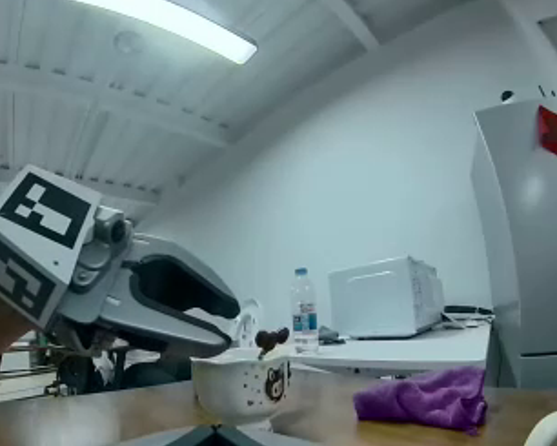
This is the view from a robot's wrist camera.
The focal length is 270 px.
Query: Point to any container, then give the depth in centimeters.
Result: <241, 385>, 26 centimetres
